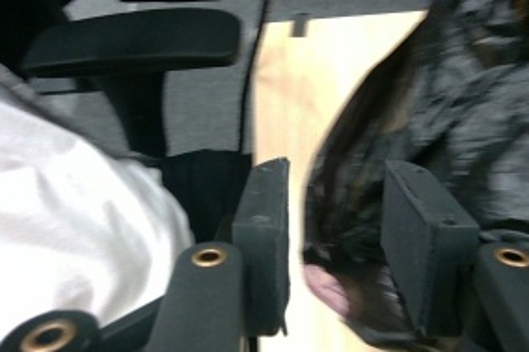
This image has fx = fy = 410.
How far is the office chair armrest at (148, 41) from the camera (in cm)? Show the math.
Actual span ≈ 25.5 cm
Opposite edges: (29, 51), (239, 34)
Span in pixels = √((239 − 29)² + (51 − 34)²) = 211 px
Depth = focal length × actual span / span in pixels = 410 × 25.5 / 211 = 49.5 cm
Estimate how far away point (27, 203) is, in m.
0.294
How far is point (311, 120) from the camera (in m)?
0.488
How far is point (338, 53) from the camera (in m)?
0.548
